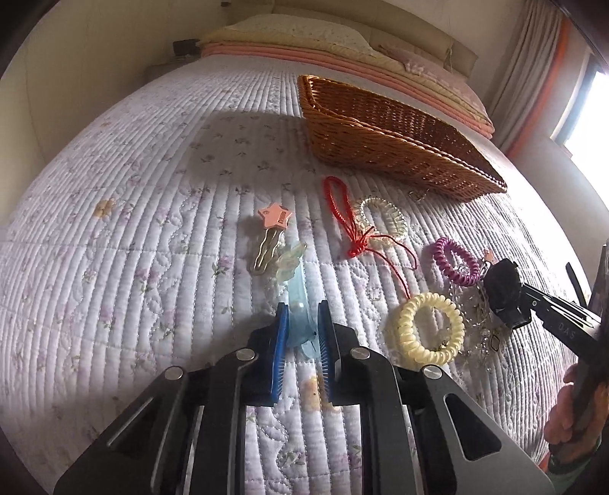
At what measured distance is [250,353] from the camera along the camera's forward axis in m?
0.079

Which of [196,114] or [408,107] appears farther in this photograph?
[408,107]

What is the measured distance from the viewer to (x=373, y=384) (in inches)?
2.43

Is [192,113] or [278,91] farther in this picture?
[278,91]

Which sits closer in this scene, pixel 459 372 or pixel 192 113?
pixel 459 372

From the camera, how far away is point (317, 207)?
188mm

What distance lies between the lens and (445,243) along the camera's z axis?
18.8cm

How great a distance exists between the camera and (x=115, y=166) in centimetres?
16.7

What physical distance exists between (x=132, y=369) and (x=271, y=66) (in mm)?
838

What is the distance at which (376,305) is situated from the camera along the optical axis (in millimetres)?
146

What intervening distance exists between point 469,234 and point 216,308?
276 millimetres

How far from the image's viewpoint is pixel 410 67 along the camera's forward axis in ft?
2.645

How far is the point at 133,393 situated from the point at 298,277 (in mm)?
117

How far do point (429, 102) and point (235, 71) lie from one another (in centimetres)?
101.1

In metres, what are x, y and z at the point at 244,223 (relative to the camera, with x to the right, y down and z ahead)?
(-0.043, -0.020, 0.161)

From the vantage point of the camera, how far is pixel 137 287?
0.114 m

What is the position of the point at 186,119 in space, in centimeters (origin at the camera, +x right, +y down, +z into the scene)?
(-15.5, -17.4, 24.4)
